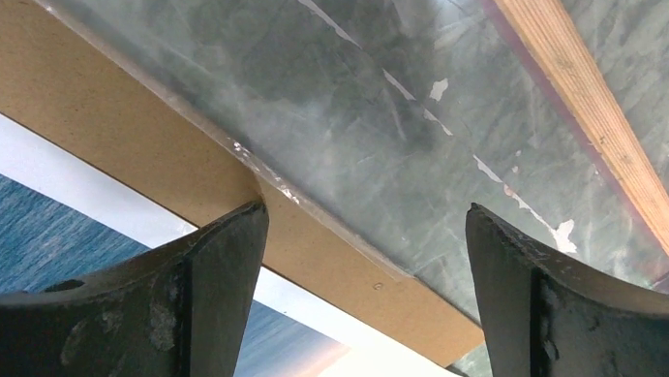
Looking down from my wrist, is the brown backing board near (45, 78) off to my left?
yes
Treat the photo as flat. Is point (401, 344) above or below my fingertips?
below
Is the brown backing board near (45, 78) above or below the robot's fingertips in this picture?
above
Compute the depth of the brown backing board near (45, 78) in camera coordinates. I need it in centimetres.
10.9 centimeters
